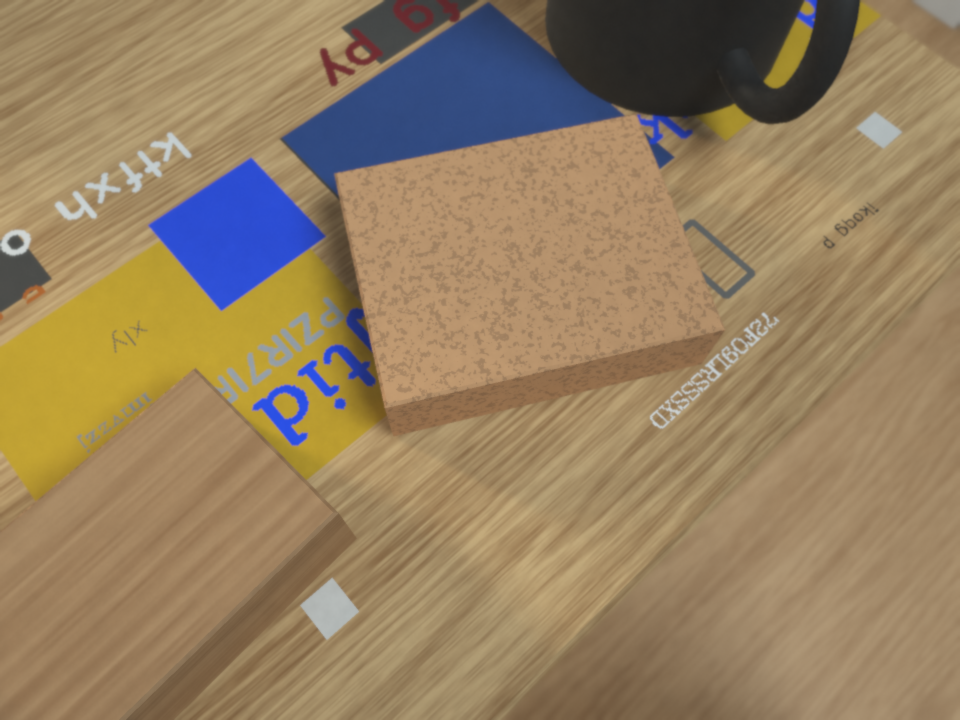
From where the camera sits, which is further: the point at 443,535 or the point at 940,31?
the point at 940,31

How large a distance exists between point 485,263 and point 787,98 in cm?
9.2

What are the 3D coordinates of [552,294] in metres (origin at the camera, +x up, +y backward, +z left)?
(0.017, -0.207, -0.019)

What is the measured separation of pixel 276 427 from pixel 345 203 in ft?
0.212

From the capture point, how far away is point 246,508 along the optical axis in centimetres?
17.7

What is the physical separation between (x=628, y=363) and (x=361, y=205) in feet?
0.278

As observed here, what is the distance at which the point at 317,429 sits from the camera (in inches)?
8.57

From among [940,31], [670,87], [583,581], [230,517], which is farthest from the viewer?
[940,31]

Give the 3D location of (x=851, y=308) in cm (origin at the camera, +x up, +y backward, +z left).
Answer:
(1.5, -23.4, -11.0)

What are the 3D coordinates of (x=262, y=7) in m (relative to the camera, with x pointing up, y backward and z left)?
(0.125, -0.279, 0.077)

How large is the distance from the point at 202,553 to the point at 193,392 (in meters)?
0.038

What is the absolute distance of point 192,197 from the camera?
0.247m

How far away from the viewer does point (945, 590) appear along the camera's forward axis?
106.6 centimetres

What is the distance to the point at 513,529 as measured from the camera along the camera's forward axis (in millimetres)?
207

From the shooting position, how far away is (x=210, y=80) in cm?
26.6

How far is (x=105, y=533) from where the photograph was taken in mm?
174

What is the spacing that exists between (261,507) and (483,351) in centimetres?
6.6

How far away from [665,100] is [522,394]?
11.3 cm

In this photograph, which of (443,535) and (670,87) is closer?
(443,535)

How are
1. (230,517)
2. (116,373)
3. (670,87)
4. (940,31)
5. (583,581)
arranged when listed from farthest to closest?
1. (940,31)
2. (670,87)
3. (116,373)
4. (583,581)
5. (230,517)

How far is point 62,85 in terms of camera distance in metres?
0.264

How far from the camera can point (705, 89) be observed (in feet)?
0.822
